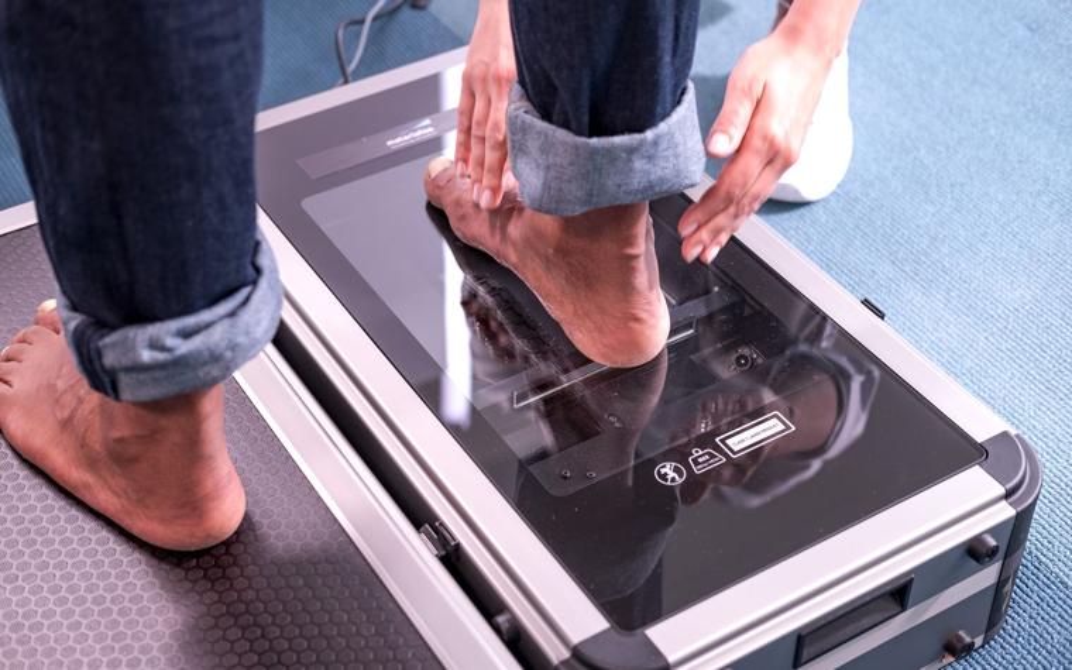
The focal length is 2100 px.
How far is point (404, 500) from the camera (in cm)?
172.0
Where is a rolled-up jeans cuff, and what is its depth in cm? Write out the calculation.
Position in the image: (178, 342)
Endpoints: (82, 373), (279, 308)
Size in pixels = √((279 - 82)² + (373 - 308)²) = 207 px
Real size ≈ 13.5 cm
Depth = focal length · real size / size in pixels = 2100 · 13.5 / 207 = 137.0 cm
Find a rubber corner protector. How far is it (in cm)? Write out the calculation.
Position in the image: (1013, 469)
Endpoints: (997, 433), (1031, 505)
Size in pixels = √((1031 - 997)² + (505 - 433)²) = 80 px
Real size ≈ 6.3 cm
Depth = focal length · real size / size in pixels = 2100 · 6.3 / 80 = 165.4 cm
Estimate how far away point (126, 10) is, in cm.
124.8
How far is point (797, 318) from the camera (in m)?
1.824
